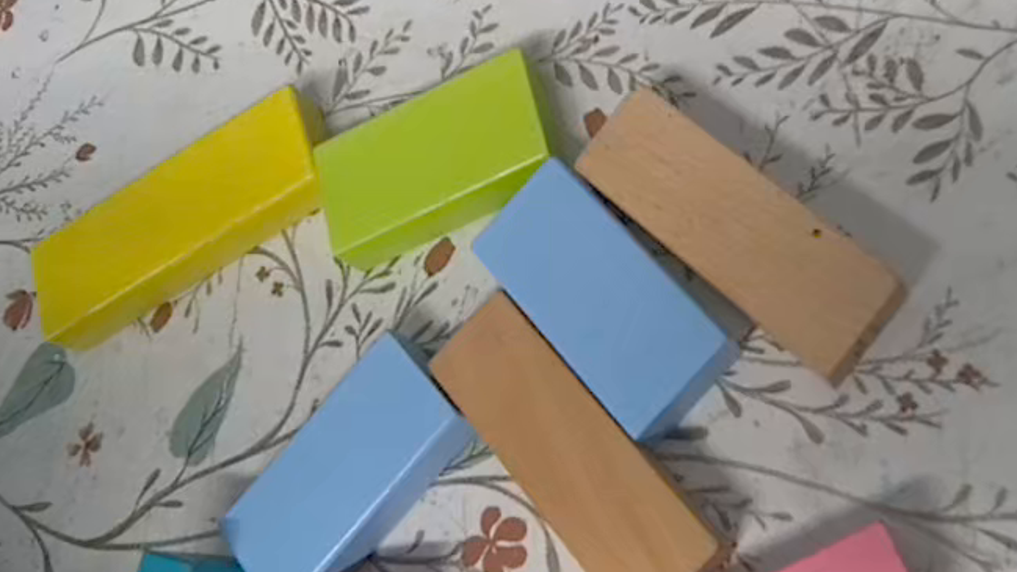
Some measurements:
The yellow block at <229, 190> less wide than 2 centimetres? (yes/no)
no
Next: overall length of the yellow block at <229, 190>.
I'd say 8.9 centimetres.
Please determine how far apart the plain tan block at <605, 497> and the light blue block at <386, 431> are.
approx 5.6 centimetres
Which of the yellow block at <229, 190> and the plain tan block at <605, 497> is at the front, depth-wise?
That's the plain tan block.
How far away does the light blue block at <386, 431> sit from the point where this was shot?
24.6 centimetres, roughly.
